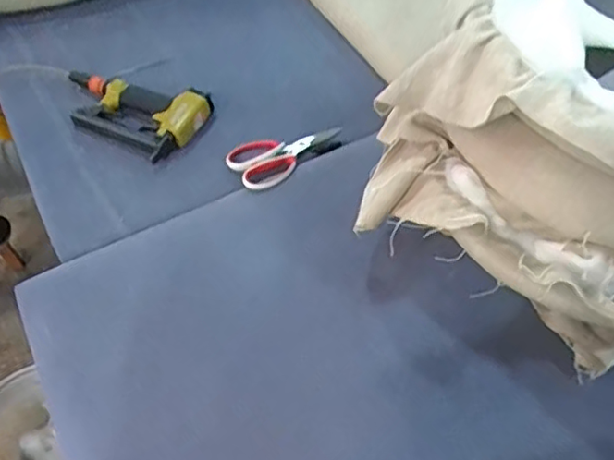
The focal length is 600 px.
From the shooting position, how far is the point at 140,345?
75.4 cm

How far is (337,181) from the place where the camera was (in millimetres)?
870

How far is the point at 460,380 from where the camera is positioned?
0.719 m

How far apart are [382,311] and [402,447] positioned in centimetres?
16.6

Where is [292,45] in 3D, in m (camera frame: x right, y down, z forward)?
(-0.025, -0.320, 1.039)

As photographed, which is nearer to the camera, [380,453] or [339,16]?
[380,453]

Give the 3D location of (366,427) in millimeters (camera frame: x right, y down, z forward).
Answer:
(68, 226, 687)

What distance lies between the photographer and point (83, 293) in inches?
30.94

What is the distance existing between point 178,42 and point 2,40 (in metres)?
0.286

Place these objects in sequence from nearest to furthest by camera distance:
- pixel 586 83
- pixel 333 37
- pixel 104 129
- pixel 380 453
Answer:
1. pixel 586 83
2. pixel 380 453
3. pixel 104 129
4. pixel 333 37

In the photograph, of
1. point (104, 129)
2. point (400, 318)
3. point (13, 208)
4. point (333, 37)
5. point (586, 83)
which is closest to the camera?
point (586, 83)

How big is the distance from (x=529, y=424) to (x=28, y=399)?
1.005m

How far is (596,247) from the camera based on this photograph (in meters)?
0.582

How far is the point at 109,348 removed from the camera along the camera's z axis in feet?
2.442

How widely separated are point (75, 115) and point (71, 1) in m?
0.300

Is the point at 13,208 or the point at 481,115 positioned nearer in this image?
the point at 481,115

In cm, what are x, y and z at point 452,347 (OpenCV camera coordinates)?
(18.0, 14.6, 74.0)

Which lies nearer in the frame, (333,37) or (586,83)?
(586,83)

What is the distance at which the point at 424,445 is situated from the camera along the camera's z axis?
0.679m

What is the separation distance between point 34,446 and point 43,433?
0.032m

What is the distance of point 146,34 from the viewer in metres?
1.069

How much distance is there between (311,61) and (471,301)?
19.51 inches

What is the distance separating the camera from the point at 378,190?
0.721 m
